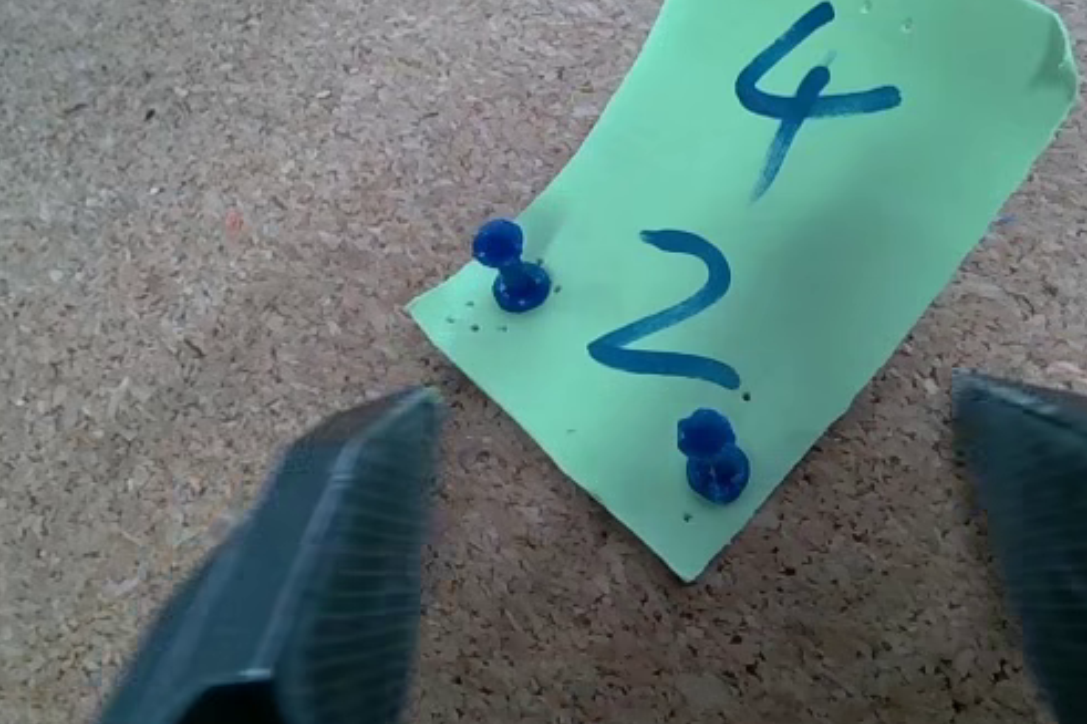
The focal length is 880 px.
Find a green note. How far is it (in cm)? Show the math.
Location: (842, 162)
Edge pixels: (601, 121), (912, 325)
Apparent size = sqrt((912 - 601)^2 + (325 - 121)^2) = 372 px
Physical size ≈ 5.6 cm
Depth = focal length * physical size / apparent size = 880 * 5.6 / 372 = 13.2 cm
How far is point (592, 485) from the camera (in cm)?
11.1
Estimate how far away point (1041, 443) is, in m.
0.082
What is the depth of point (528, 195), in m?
0.132
